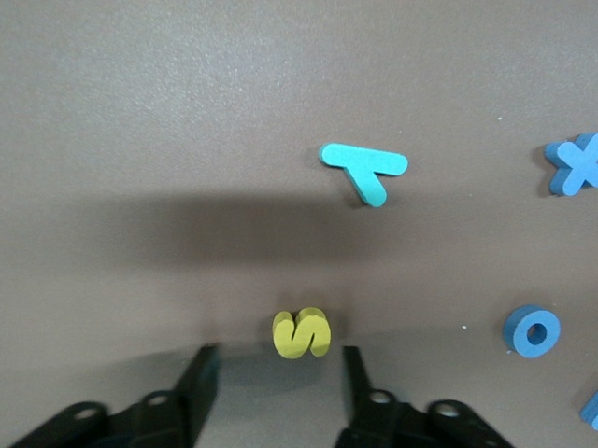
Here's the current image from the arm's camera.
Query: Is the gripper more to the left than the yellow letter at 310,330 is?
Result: yes
